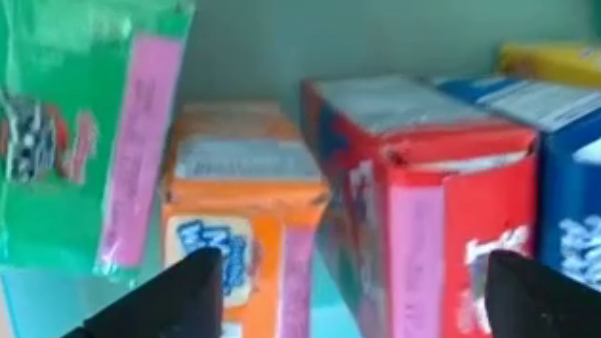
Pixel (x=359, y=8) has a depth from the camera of 26.1 centimetres.
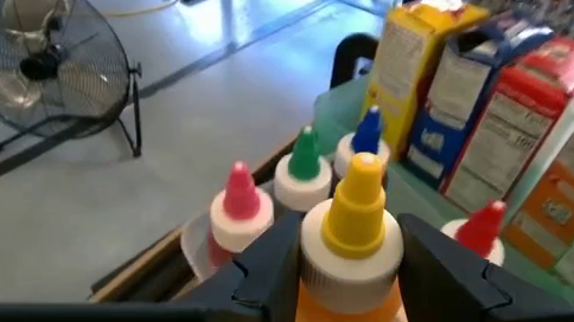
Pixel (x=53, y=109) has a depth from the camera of 145.0 centimetres.
